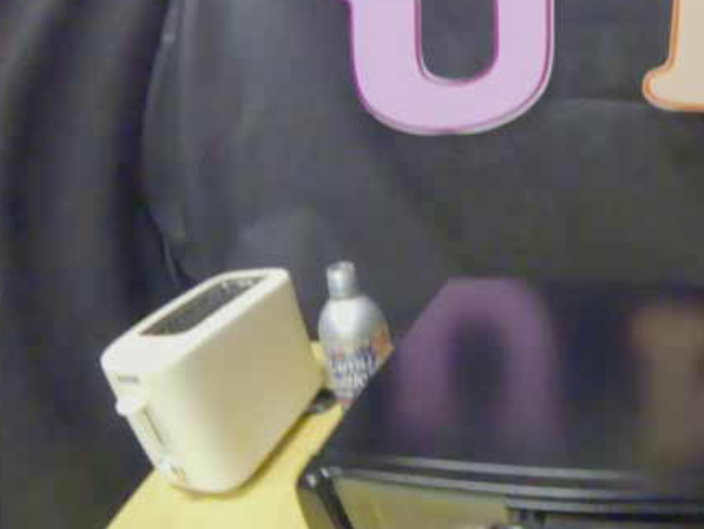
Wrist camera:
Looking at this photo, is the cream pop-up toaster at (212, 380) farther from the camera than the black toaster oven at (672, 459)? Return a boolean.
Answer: True
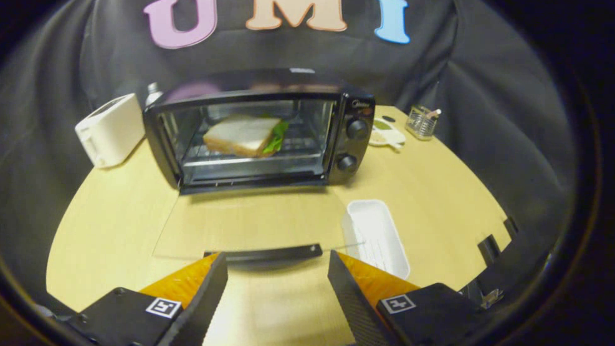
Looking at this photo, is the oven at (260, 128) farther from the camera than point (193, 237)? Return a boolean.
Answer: True
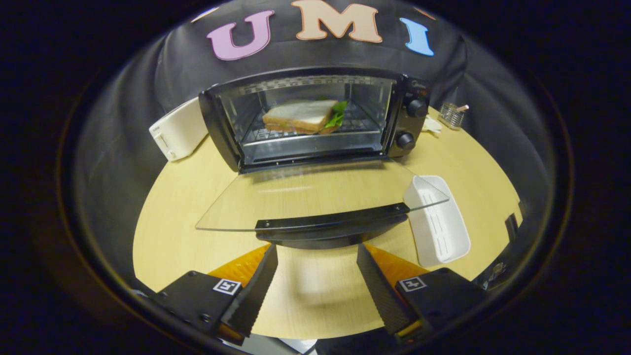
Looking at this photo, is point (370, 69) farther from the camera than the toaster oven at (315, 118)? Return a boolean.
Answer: False
